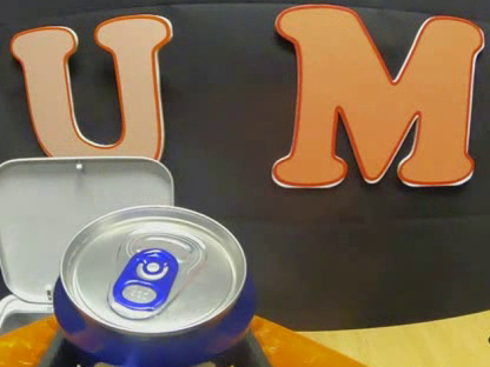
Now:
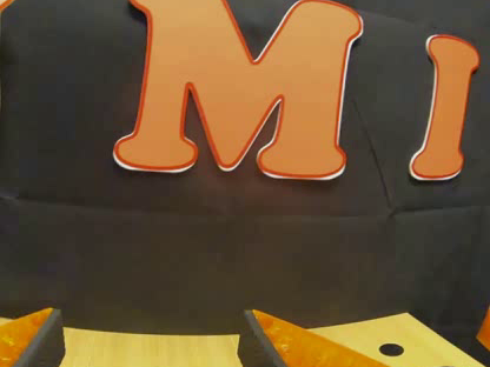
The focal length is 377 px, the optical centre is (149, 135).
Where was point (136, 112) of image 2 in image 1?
[291, 136]
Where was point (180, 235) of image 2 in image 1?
[332, 244]
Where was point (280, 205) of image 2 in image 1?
[417, 210]
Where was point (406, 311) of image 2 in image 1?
out of view
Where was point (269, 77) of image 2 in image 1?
[407, 95]
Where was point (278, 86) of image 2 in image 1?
[415, 103]
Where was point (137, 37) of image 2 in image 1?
[287, 65]
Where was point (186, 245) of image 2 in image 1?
[337, 252]
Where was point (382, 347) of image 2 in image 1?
out of view
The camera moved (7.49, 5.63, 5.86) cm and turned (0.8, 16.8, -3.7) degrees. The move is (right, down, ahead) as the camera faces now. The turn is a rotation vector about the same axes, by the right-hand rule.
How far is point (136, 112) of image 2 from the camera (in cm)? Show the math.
Same point in image 1: (291, 136)
Lens distortion: too large to triangulate
Depth by eye ≈ 56.1 cm
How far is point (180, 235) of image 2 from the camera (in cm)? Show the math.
Same point in image 1: (332, 244)
Lens distortion: too large to triangulate
Depth by eye ≈ 59.2 cm
